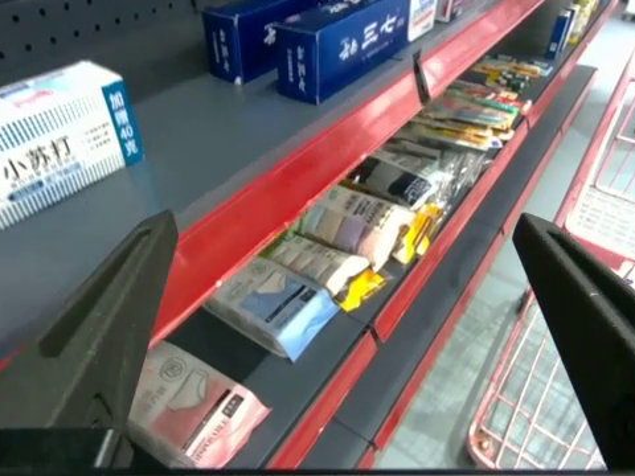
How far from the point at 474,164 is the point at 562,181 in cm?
104.5

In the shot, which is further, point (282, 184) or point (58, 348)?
point (282, 184)

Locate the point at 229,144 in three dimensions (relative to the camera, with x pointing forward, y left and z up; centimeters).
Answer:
(29.6, 6.0, 6.3)

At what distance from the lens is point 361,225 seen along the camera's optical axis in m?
0.786

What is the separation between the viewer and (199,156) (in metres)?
0.285

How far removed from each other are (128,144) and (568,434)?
4.031 feet

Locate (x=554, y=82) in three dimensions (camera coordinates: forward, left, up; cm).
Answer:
(138.0, -75.1, 49.1)

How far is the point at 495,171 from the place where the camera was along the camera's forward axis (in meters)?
1.047

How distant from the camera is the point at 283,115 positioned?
32.7 cm

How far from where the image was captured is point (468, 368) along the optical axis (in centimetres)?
121.4

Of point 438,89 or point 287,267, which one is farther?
point 287,267

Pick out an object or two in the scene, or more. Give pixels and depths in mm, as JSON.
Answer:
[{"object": "shelf", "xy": [289, 185], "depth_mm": 289}]

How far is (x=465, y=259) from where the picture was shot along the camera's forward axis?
1.353 meters

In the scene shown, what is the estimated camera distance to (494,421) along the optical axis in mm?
1084

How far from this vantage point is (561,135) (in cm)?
187.2

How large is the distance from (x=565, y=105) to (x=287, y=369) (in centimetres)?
199.6

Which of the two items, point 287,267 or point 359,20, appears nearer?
point 359,20

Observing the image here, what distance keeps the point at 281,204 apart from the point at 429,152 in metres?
0.761
